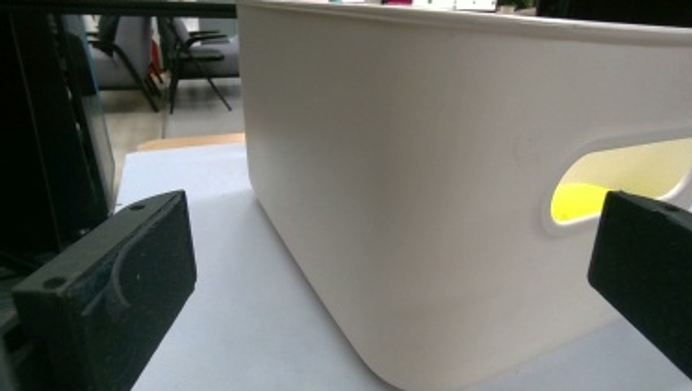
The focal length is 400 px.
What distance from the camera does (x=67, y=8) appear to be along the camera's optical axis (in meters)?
0.862

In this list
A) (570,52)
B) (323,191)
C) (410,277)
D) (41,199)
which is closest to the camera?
(570,52)

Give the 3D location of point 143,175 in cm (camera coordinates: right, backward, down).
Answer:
(-19.3, -38.4, -1.9)

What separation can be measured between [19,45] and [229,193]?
3.892ft

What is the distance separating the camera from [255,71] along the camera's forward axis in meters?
0.262

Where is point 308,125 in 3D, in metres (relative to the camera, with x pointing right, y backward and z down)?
(-0.017, -0.189, -0.033)

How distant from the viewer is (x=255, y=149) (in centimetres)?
30.4

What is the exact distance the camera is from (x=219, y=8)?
0.836 m

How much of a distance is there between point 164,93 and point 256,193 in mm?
3234

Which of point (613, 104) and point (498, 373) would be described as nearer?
point (613, 104)

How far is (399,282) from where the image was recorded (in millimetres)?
149

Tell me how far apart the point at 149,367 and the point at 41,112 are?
4.454 feet

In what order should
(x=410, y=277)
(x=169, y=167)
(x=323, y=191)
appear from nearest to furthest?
(x=410, y=277)
(x=323, y=191)
(x=169, y=167)

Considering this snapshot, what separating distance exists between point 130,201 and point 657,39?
35.4cm

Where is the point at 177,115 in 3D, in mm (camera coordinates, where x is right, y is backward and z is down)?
(-1204, -2877, -569)

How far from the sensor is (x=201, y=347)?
0.202m

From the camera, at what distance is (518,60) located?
0.110 metres

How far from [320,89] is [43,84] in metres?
1.377

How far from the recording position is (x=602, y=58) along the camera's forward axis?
4.82 inches

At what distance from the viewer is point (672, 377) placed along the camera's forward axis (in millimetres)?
195

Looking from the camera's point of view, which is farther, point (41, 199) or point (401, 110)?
point (41, 199)

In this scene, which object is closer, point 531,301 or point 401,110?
point 401,110

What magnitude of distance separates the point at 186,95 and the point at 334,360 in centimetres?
361.2
